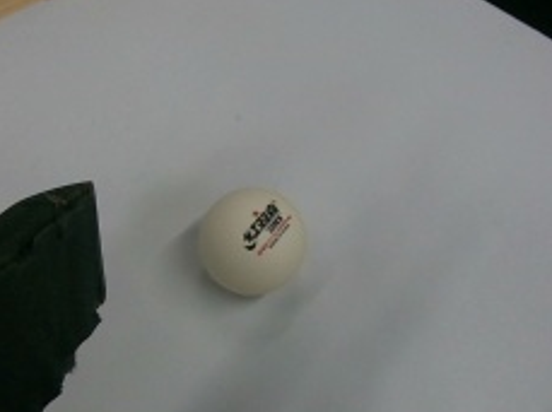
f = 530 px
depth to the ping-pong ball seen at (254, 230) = 17.8 centimeters
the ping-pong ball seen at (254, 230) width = 3.7 centimeters
